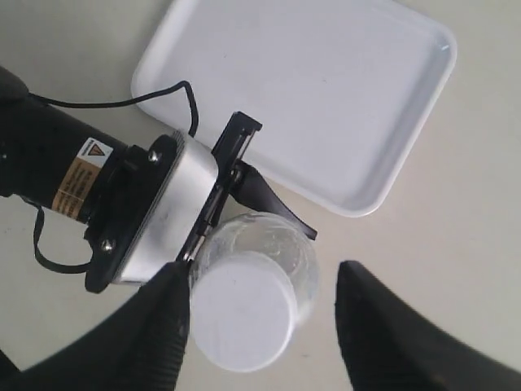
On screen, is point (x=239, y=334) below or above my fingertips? Below.
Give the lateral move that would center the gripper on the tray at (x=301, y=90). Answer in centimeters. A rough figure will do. Right by 4 cm.
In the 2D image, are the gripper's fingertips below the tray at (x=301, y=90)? Yes.
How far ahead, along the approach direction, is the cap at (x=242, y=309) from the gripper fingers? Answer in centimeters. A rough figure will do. 2 cm.
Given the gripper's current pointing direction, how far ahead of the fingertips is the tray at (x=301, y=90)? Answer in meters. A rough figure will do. 0.29 m.
